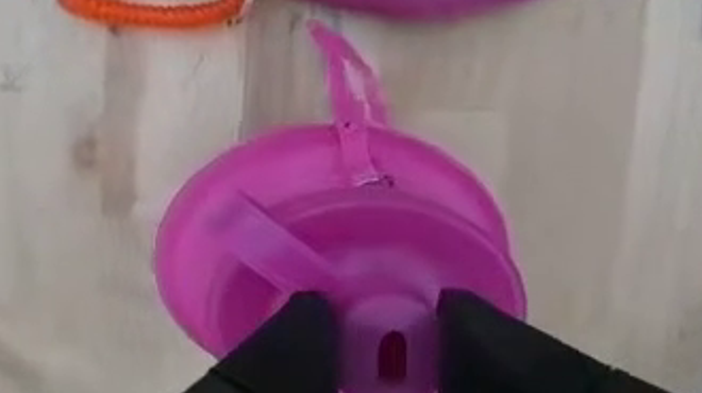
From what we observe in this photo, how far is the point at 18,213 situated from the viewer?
21.1cm

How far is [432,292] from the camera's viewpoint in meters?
0.11

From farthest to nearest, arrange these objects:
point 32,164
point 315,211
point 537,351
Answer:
1. point 32,164
2. point 315,211
3. point 537,351

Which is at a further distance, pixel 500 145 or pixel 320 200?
pixel 500 145

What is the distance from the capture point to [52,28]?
0.20 meters

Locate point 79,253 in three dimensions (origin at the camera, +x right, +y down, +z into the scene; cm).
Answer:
(-8.8, 1.9, 21.7)

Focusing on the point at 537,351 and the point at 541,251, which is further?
the point at 541,251

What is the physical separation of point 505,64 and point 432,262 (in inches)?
5.03

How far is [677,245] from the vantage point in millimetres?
243

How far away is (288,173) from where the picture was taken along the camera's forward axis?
0.403 ft

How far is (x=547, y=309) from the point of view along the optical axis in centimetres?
24.2

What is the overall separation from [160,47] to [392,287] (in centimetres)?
13.8

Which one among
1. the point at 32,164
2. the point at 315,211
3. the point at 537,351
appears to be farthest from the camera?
the point at 32,164

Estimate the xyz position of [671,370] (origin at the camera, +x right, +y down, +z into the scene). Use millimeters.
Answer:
(114, 63, 255)

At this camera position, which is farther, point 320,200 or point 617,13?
point 617,13

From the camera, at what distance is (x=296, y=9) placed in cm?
21.6

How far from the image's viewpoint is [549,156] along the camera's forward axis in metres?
0.23

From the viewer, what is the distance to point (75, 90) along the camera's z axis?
208mm

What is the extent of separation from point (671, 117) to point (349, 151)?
15.4 centimetres

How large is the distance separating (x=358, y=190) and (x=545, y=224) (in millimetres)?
137

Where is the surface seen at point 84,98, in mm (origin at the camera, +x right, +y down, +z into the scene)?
(-83, -31, 209)

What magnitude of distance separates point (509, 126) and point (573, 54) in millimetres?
30

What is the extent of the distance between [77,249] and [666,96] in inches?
7.83
